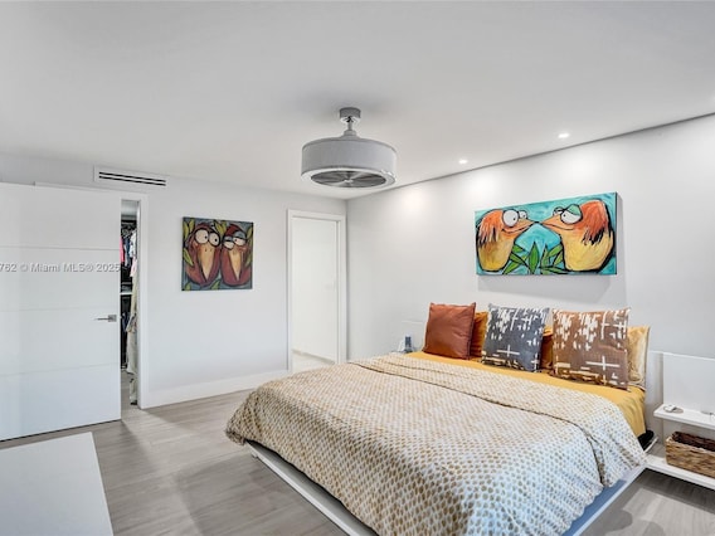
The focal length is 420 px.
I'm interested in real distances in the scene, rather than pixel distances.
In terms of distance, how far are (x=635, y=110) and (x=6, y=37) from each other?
3405mm

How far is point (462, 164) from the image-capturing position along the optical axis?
3950 mm

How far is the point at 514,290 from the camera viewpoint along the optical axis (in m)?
3.78

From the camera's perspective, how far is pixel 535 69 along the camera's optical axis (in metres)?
2.14

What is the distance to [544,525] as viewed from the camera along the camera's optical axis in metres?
1.65

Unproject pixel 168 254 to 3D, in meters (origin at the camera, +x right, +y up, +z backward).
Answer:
(-1.98, 0.14, -4.39)

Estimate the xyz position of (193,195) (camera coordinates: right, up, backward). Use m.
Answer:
(-1.78, 0.79, -4.55)

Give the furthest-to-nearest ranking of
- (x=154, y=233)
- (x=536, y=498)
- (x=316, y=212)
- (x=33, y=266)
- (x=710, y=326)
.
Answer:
(x=316, y=212), (x=154, y=233), (x=33, y=266), (x=710, y=326), (x=536, y=498)

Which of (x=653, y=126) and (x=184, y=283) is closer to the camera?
(x=653, y=126)

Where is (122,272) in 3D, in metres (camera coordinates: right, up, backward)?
(-3.31, -0.06, -5.93)

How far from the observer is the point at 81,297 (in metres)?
3.79

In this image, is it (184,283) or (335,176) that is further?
(184,283)

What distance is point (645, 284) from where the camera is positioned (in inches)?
117

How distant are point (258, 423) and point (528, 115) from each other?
275cm

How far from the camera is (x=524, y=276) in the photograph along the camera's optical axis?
3.69 meters

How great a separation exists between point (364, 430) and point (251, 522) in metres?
0.86

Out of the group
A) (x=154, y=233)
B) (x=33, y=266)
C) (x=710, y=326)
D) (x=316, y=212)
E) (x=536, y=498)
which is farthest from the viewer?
(x=316, y=212)

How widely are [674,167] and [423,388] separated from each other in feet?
7.51

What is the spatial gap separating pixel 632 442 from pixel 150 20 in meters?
3.14

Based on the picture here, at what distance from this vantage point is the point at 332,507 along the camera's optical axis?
2.19m

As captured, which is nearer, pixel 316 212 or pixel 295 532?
pixel 295 532

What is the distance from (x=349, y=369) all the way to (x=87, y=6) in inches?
103

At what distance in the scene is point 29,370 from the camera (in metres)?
3.54
